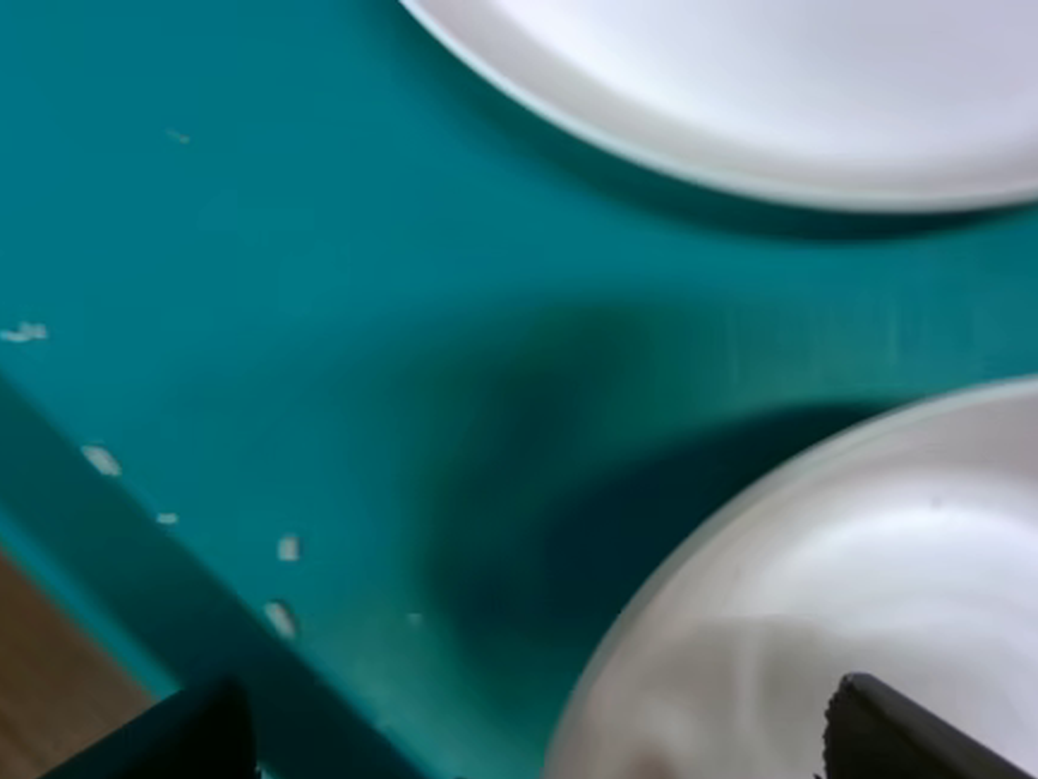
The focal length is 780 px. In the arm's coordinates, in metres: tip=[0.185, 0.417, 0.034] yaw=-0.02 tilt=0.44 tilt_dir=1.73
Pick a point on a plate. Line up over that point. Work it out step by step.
Plate: at (888, 106)
Spot straight below the gripper: (556, 633)
Error right in the image ~ 0.053 m
Error up in the image ~ 0.088 m
Image right, in the arm's axes = (cos(yaw), sin(yaw)) = (cos(-0.02), sin(-0.02)) = (1.000, -0.020)
Image up, in the arm's axes = (-sin(yaw), cos(yaw)) = (0.020, 1.000)
Move = error right * image right + error up * image up = 0.053 * (1.000, -0.020) + 0.088 * (0.020, 1.000) = (0.055, 0.087) m
Goal = tip + move = (0.185, 0.417) + (0.055, 0.087) = (0.240, 0.504) m
Length of the move = sqrt(0.055**2 + 0.087**2) = 0.103 m
Lined up before moving (within 0.02 m)? 0.103 >= 0.02, so no
